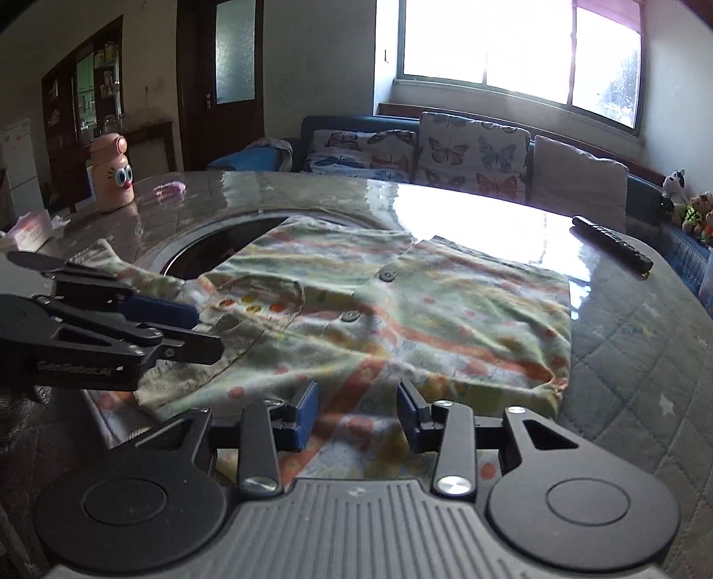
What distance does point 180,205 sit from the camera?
484 mm

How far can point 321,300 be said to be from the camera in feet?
0.859

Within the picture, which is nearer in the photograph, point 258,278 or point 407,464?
point 407,464

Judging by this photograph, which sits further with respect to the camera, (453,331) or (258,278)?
(258,278)

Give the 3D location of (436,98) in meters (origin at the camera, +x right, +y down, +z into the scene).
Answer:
(0.601, -1.567, 2.063)

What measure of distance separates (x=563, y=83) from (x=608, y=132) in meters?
0.517

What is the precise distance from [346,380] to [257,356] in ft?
0.193

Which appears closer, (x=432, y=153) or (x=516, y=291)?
(x=516, y=291)

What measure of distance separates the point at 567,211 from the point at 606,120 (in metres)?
1.306

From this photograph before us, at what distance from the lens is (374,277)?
28.7 centimetres

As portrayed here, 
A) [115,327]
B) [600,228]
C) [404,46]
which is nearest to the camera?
[115,327]

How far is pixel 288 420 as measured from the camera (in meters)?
0.101

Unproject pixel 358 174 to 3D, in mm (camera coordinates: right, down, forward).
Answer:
(11, -680, 1592)

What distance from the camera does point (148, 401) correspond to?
16.4 cm

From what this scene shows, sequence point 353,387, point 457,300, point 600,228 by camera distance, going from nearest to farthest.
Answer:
point 353,387
point 457,300
point 600,228

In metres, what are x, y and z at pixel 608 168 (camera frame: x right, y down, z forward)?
(1.341, -0.748, 1.263)

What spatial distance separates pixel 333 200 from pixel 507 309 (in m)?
0.323

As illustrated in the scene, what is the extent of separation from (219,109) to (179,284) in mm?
2740

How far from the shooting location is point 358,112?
1.797 meters

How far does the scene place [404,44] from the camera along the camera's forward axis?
1980mm

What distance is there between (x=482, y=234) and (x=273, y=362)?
0.327m

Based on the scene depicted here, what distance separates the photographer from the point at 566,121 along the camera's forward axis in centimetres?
180.7

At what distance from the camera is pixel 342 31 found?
150.2 centimetres
